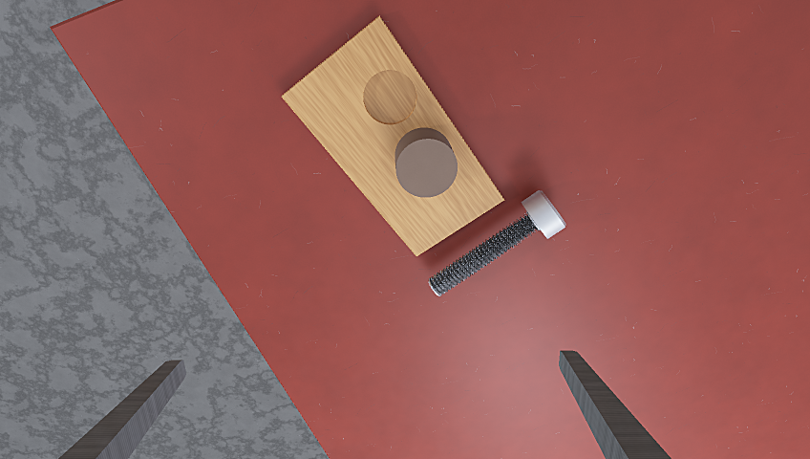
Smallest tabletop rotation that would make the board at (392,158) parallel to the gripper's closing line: 56 deg
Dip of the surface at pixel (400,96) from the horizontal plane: 0 deg
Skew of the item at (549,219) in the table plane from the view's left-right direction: 38 deg
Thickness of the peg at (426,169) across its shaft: 5 cm
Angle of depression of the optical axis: 62 deg
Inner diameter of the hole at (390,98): 4 cm
